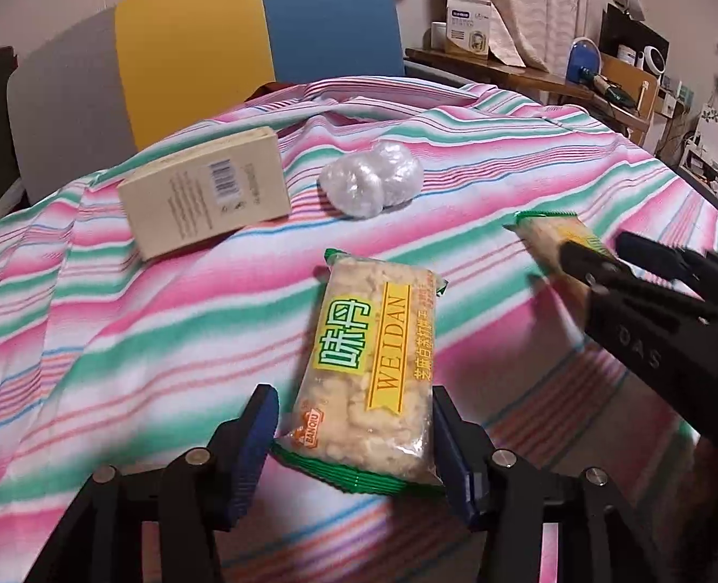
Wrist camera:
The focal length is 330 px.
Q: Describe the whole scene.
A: A black gripper is over a pink, green and white striped cloth, with a snack packet between its fingers. A beige box, a clear crumpled plastic item and another packet lie further back on the cloth. Behind them are a grey, yellow and blue panel and a cluttered wooden surface.
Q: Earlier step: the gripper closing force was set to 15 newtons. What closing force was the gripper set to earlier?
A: 15 newtons
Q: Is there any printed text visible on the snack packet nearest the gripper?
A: Yes, there is printed text on the packet.
Q: Could you estimate how far the WEIDAN snack packet seen at (373, 356) is from the camera? Reply in plain English.
A: As far as I can tell, the WEIDAN snack packet seen at (373, 356) is 11.2 cm from the camera.
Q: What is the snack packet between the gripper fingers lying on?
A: A striped cloth
